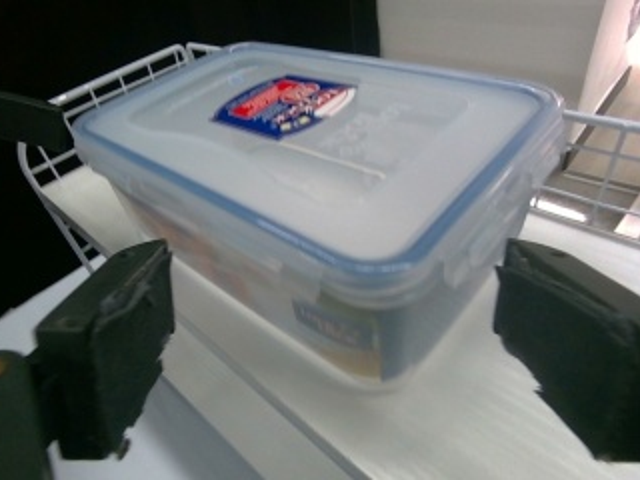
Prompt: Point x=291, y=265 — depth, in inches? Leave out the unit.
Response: 4.8

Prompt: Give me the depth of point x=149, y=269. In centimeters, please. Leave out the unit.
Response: 8.6

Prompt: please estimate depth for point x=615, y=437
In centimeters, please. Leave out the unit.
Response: 6.8

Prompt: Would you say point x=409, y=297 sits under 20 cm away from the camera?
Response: Yes

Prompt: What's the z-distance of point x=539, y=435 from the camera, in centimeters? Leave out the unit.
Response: 14.0

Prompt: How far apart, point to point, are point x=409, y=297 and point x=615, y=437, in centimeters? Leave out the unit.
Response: 5.3

